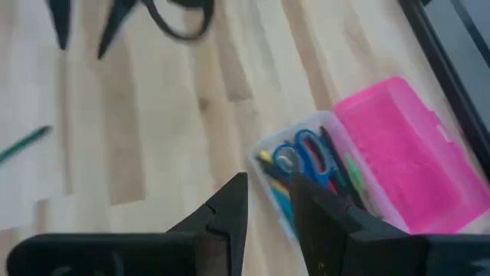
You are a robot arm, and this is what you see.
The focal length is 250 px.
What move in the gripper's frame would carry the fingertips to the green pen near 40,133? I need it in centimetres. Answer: 29.0 cm left, then 5.4 cm down, then 21.9 cm forward
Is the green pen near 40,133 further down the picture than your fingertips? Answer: no
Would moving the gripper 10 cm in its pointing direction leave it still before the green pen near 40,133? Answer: yes
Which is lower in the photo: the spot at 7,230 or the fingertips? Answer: the spot at 7,230
